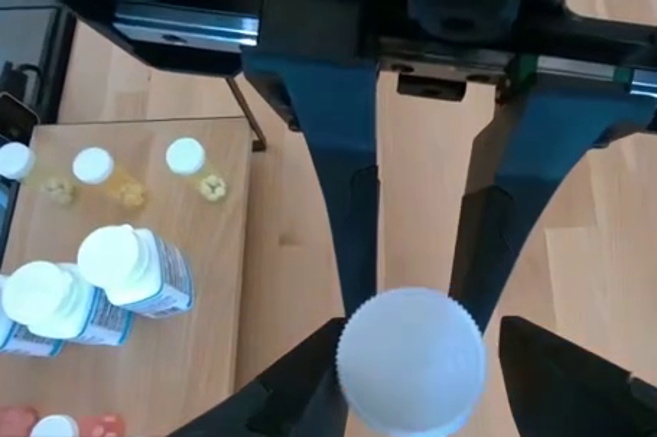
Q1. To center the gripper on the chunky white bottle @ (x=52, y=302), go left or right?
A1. left

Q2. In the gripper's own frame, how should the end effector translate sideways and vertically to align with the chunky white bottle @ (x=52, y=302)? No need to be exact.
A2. left by 21 centimeters; down by 7 centimeters

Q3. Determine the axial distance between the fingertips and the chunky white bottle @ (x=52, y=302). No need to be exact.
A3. 16 centimeters

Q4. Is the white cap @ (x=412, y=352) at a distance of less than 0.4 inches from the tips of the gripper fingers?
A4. no

